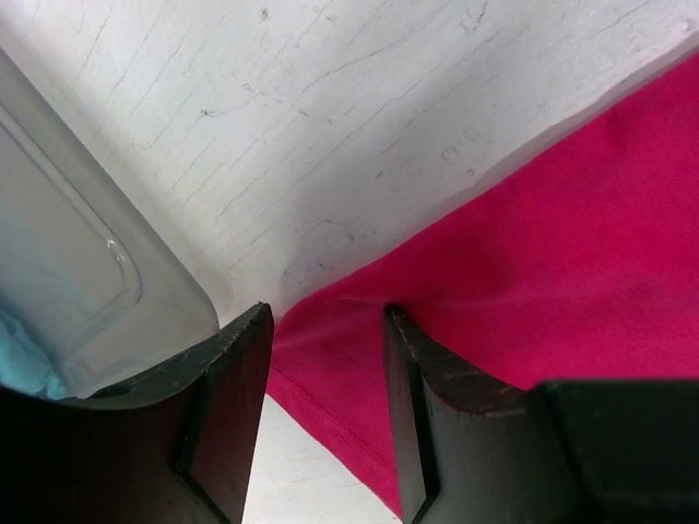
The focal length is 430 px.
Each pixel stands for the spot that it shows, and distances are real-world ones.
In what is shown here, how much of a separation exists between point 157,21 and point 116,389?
0.11 meters

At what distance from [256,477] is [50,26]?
0.25m

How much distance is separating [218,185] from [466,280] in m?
0.09

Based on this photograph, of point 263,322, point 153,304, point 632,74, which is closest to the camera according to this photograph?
point 632,74

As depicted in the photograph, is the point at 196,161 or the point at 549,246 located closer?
the point at 549,246

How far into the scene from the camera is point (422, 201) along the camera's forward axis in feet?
0.41

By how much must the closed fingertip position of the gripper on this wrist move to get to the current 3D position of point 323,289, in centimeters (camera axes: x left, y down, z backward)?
(0.1, -0.8, -0.7)

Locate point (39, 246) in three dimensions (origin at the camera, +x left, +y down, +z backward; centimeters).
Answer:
(15.0, -1.0, -21.2)

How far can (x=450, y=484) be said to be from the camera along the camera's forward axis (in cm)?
6.5

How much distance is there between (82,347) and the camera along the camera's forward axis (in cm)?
25.3

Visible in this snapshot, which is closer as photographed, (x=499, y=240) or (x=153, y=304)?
(x=499, y=240)

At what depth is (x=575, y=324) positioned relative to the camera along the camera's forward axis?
0.12 m

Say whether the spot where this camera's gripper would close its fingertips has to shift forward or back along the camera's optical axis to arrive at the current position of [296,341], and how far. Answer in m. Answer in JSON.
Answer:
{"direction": "forward", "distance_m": 0.028}

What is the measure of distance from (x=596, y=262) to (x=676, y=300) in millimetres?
21

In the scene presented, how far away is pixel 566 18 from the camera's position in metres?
0.09

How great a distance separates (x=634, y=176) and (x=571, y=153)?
1.4cm

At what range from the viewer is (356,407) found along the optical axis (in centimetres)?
18.7

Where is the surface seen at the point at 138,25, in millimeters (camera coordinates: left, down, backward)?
(61, -72, -127)

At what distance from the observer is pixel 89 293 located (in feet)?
0.72

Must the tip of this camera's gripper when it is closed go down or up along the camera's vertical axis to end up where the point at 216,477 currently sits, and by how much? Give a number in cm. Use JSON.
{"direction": "down", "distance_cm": 2.8}

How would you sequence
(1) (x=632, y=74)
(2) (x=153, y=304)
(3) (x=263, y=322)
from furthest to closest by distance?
1. (2) (x=153, y=304)
2. (3) (x=263, y=322)
3. (1) (x=632, y=74)

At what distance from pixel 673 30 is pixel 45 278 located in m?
0.27

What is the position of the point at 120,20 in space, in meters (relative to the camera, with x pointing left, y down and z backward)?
(0.067, -0.075, -0.129)

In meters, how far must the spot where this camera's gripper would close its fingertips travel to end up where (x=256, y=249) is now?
0.04

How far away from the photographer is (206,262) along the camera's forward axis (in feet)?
0.57

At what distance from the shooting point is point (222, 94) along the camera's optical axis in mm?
129

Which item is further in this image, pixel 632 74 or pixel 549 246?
pixel 549 246
